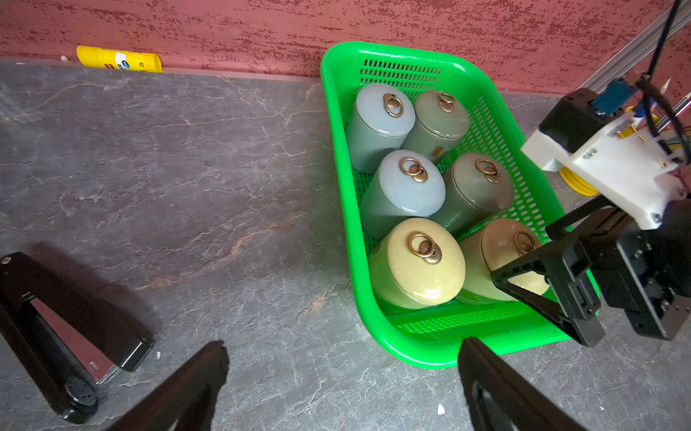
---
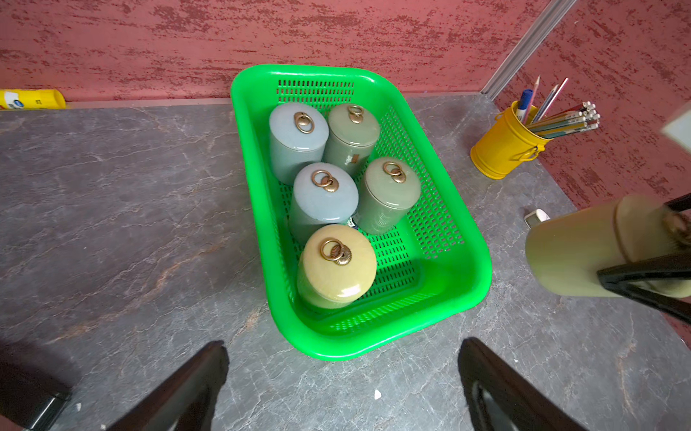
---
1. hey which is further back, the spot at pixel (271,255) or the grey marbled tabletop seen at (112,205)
the grey marbled tabletop seen at (112,205)
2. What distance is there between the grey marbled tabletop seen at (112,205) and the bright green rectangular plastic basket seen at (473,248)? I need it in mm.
458 mm
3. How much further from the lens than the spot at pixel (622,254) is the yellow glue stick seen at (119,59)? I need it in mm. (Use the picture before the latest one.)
215 mm
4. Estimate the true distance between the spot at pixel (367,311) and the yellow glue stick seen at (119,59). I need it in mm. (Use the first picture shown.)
482 mm
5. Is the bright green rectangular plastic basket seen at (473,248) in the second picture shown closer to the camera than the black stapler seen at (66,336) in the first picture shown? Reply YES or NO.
NO
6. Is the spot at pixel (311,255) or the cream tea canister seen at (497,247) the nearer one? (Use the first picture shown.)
the cream tea canister seen at (497,247)
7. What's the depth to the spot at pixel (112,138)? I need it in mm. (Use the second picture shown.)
347 mm
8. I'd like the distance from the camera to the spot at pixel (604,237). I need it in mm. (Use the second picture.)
202 mm
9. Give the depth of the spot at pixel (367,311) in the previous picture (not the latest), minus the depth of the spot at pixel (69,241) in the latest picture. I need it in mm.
-86 mm
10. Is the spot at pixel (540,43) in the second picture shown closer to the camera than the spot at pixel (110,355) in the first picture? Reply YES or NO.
NO
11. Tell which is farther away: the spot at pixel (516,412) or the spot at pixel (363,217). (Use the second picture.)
the spot at pixel (363,217)
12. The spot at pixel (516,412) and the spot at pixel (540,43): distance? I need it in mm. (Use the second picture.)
847 mm
